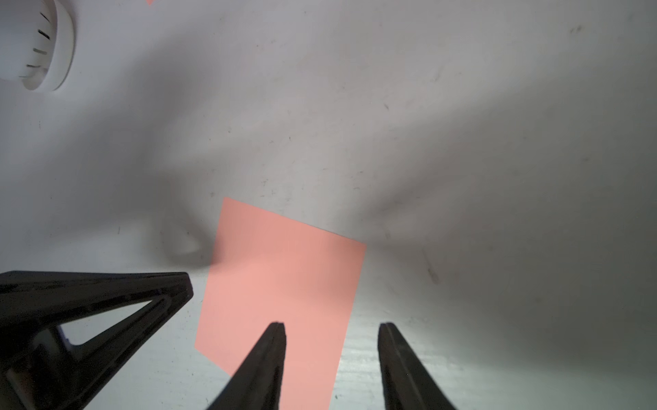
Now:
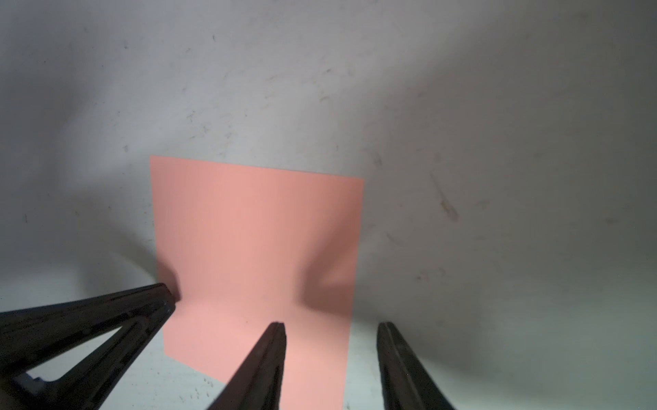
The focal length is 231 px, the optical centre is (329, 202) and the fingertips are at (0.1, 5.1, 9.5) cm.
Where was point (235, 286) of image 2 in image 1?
[261, 304]
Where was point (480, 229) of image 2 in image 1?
[452, 292]
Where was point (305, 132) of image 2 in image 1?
[341, 207]
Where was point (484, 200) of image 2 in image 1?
[456, 272]
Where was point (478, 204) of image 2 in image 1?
[454, 274]
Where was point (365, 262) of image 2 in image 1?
[362, 302]
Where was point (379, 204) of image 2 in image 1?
[383, 263]
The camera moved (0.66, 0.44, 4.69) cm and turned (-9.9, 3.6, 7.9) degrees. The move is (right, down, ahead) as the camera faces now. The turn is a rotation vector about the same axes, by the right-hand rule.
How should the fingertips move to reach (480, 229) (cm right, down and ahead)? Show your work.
Match in image 1: (452, 292)
Lens distortion: small
Corrected for the turn = (452, 292) rotated by (9.9, -3.6, -7.9) degrees = (437, 231)
Parallax in x = 437 - 480 = -43 px
Pixels from centre = 437 - 329 = 108 px
Depth = (focal length * move right - pixels from centre * move ahead) / parallax = (231 * 0.66 - 108 * 4.69) / (-43) = (152.46 - 506.52) / (-43) = -354.06 / (-43) = 8.2 cm
Right of the camera = (x - centre x) * depth / focal length = (480 - 329) * 8.2 / 231 = 5.4 cm
Down from the camera = (y - centre y) * depth / focal length = (229 - 202) * 8.2 / 231 = 1.0 cm
Offset = (right, down, depth) - fingertips = (5.4, 1.0, 8.2) - (0.1, 5.1, 9.5) = (5.3, -4.1, -1.3) cm
Between the fingers? no
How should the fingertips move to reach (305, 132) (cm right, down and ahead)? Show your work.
Match in image 1: (341, 207)
Lens distortion: small, but non-square pixels can throw off triangulation
Depth: about 9.5 cm
Right of the camera: about -1.0 cm
Down from the camera: about -2.7 cm
Offset = (right, down, depth) - fingertips = (-1.0, -2.7, 9.5) - (0.1, 5.1, 9.5) = (-1.1, -7.8, 0.0) cm
Between the fingers? no
